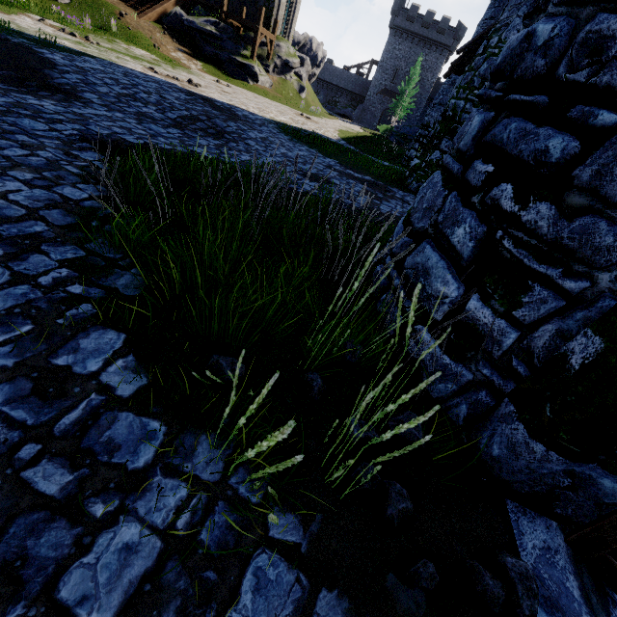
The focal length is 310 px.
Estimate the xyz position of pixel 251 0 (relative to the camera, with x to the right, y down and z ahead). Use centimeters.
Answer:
(-498, -2674, 2678)

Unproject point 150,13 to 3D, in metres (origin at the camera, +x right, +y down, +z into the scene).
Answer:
(-10.72, -20.10, 20.98)

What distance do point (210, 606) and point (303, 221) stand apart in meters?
4.11

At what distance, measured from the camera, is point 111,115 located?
6449 mm

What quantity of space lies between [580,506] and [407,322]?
1.80 metres

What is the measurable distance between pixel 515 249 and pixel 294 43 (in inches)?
1604

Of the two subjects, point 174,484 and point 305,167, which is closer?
point 174,484

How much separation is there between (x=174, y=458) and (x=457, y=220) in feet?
9.53

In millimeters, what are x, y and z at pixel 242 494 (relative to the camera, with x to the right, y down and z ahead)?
(-360, 1010, 1680)

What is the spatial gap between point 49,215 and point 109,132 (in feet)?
11.3

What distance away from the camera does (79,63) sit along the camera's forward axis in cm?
828

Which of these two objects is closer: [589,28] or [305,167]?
[589,28]

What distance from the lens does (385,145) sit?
26.4 metres

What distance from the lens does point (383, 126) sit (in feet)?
145

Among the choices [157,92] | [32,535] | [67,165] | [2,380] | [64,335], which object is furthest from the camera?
[157,92]

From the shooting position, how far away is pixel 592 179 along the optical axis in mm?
2066

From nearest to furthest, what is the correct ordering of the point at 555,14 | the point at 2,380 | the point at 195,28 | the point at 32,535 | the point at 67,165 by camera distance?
the point at 32,535
the point at 2,380
the point at 555,14
the point at 67,165
the point at 195,28

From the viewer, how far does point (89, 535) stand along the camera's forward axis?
1350mm

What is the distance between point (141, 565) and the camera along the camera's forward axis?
4.37 feet

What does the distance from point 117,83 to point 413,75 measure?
167 feet

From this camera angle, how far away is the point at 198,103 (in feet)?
33.3

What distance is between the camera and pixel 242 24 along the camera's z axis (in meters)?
24.8

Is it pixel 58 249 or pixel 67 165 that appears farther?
pixel 67 165
